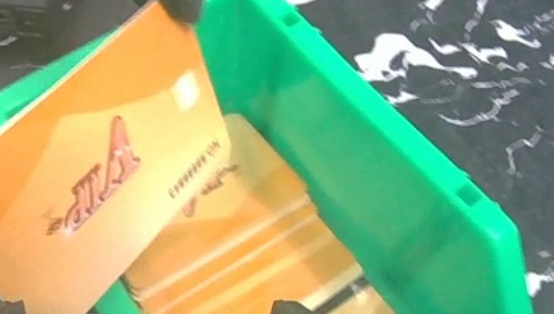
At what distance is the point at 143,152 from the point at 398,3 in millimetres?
241

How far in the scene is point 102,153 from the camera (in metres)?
0.147

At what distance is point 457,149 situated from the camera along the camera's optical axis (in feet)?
1.060

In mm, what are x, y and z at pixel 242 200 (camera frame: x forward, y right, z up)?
(282, -16, -19)

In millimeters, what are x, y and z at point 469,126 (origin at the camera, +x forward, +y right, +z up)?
(330, 87, 13)

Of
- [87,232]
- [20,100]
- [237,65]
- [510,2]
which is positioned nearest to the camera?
[87,232]

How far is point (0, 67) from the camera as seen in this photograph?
32.6 cm

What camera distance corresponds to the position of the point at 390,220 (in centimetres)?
25.3

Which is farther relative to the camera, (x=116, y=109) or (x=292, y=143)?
(x=292, y=143)

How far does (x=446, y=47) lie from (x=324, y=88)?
0.434 feet

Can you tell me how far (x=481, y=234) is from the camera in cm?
21.3

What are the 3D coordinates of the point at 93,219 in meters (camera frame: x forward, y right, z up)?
(0.149, -0.043, -0.014)

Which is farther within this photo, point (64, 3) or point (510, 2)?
point (510, 2)

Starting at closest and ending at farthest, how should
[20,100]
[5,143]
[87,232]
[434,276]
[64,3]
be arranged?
[5,143] < [87,232] < [20,100] < [434,276] < [64,3]

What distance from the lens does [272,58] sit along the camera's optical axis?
0.265 m

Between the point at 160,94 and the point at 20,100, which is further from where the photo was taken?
the point at 20,100

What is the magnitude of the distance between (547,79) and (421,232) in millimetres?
148

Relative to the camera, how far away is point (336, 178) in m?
0.268

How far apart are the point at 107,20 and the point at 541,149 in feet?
0.723

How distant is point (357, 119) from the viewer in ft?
0.776

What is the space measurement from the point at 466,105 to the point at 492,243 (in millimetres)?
136

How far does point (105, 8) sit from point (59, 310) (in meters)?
0.235

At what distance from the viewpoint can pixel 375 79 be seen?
0.340 meters
